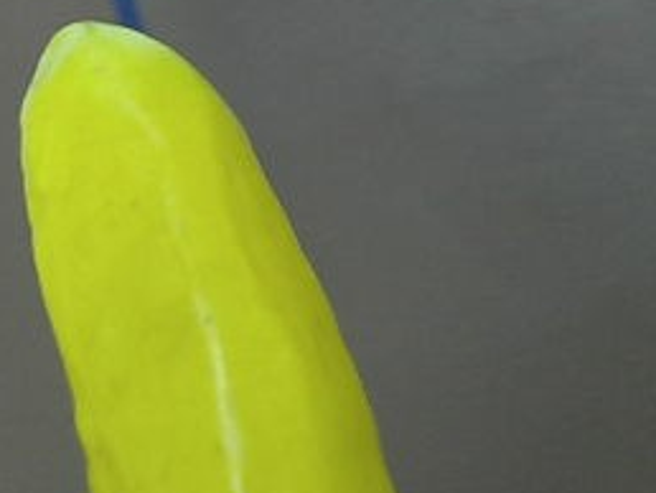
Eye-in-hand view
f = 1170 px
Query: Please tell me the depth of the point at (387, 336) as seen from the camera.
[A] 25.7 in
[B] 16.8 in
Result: [B]
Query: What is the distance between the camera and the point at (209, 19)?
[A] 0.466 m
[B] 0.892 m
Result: [A]
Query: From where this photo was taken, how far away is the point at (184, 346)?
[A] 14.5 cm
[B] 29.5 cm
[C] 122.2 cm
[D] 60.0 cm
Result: [A]
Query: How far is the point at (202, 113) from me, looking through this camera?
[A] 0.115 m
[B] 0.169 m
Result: [B]
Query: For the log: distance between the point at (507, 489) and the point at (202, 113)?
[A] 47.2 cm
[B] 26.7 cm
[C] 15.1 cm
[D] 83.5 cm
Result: [B]
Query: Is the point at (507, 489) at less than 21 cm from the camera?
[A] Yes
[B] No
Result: [B]
